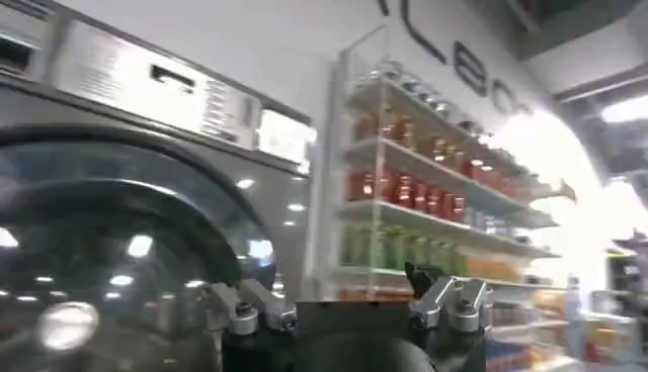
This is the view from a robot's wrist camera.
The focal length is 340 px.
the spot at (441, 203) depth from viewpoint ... 2.28 m.
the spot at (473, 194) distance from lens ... 2.60 m.
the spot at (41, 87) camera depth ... 0.43 m.
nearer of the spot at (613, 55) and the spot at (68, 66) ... The spot at (68, 66).
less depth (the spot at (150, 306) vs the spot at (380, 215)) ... The spot at (150, 306).
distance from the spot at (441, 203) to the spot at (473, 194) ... 0.48 m.
